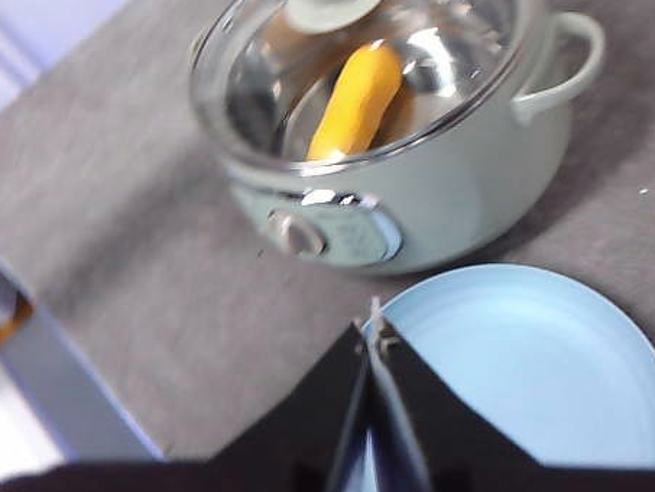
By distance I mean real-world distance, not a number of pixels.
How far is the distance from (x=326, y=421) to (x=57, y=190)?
0.654m

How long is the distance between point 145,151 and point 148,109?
0.209 ft

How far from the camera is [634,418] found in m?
0.348

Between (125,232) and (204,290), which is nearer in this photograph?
(204,290)

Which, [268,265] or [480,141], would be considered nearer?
[480,141]

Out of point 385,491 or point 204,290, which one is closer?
point 385,491

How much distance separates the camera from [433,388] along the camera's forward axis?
0.100m

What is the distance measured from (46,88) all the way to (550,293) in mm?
664

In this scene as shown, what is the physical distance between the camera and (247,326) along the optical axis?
0.494m

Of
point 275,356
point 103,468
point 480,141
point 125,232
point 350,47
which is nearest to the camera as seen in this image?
point 103,468

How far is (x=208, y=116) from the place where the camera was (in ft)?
1.424

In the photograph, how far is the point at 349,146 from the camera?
1.464ft

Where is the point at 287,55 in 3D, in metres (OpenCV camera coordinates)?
(-0.031, -0.146, 0.495)

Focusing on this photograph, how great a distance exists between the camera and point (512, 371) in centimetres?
38.8

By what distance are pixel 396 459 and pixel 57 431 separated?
503 millimetres

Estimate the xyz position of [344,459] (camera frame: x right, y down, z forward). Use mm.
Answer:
(3, 30, 94)

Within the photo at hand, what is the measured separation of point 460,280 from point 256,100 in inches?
7.76

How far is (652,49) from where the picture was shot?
479 millimetres

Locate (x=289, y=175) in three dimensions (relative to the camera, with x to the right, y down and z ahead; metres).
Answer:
(-0.022, -0.040, 0.374)

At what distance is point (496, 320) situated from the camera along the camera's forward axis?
0.407 metres

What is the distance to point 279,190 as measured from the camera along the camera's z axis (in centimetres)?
38.6

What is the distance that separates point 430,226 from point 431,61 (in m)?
0.177

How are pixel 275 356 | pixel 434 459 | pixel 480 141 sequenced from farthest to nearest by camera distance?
pixel 275 356, pixel 480 141, pixel 434 459
